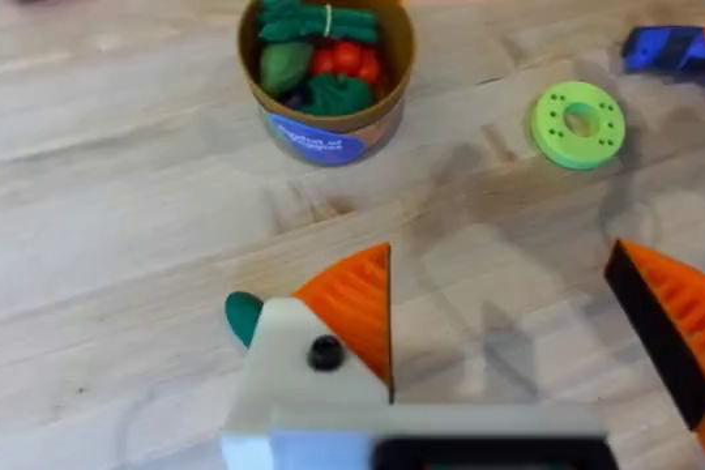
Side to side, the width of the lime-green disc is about 3.5 in.
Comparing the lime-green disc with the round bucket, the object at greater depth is the lime-green disc.
